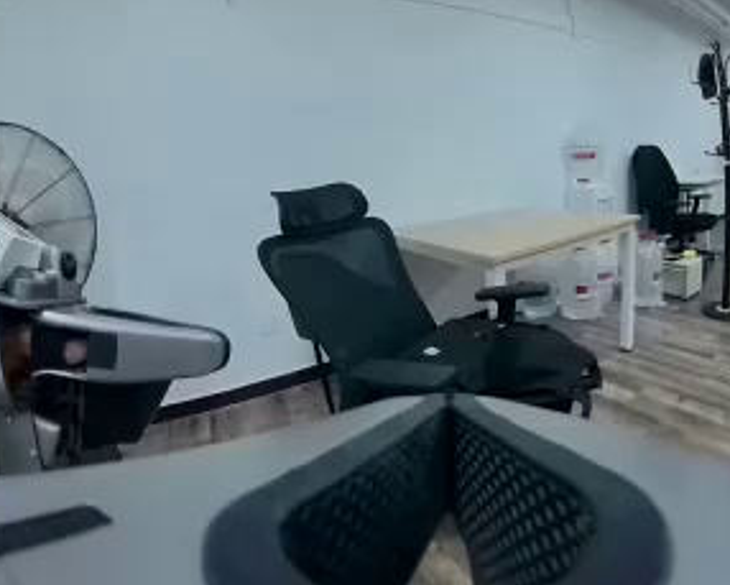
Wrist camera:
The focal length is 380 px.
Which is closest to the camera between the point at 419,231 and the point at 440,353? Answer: the point at 440,353
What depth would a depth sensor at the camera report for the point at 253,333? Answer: around 2.05 metres
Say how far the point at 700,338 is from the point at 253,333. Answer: around 2.45 metres
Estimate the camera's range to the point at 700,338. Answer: around 1.70 metres
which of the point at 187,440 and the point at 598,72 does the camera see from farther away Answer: the point at 598,72
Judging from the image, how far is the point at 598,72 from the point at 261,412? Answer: around 3.54 metres
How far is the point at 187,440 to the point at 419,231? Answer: around 1.54 metres
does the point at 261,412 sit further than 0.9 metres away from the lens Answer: yes
